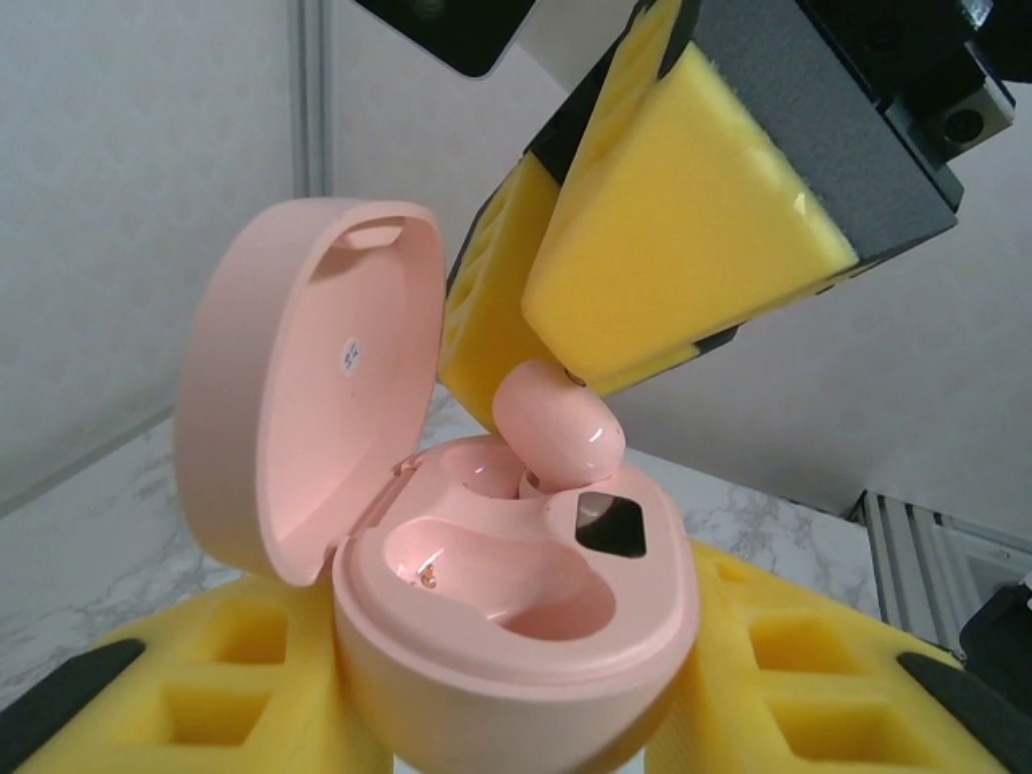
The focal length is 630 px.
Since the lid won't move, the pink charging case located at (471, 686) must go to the left in the image to meet it.
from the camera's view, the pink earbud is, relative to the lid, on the right.
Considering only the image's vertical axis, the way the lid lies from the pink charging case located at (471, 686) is up.
